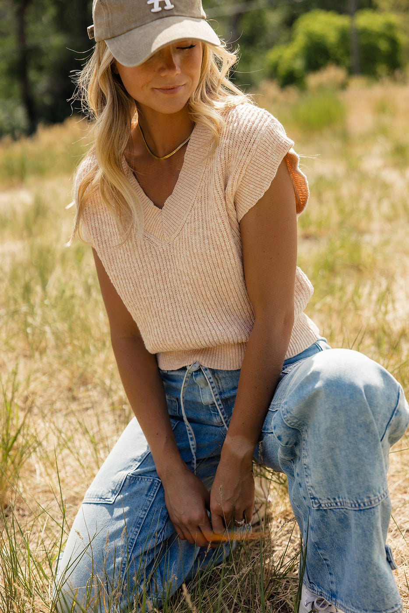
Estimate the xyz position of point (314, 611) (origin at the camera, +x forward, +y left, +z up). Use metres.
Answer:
(1.16, -0.23, -0.63)

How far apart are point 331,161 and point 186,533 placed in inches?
211

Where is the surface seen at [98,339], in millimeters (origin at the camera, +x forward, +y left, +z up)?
(2654, 500, -154)

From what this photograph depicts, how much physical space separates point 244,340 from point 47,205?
14.5 feet

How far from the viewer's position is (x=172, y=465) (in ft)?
4.74

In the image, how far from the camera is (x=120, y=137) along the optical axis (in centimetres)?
152

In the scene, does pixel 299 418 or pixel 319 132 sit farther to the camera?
pixel 319 132

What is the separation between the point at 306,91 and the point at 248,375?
34.1 ft

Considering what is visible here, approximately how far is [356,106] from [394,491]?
25.2ft

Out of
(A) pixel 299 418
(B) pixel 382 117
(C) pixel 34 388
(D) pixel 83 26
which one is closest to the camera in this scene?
(A) pixel 299 418

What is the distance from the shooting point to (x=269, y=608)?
125cm

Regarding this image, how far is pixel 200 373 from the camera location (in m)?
1.46

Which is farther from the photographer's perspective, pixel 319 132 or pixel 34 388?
pixel 319 132

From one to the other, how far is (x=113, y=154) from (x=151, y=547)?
3.34 ft

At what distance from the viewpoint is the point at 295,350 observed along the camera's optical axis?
144cm

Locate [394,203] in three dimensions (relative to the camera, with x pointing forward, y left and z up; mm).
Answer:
(4242, -1434, 779)

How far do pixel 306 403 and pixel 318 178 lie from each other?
167 inches

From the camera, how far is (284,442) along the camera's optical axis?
1.14m

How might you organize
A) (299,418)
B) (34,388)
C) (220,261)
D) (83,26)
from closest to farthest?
(299,418), (220,261), (34,388), (83,26)

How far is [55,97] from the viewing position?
2183 centimetres

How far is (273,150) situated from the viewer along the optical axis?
51.6 inches

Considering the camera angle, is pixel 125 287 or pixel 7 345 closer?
pixel 125 287

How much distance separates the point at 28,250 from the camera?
3.95m
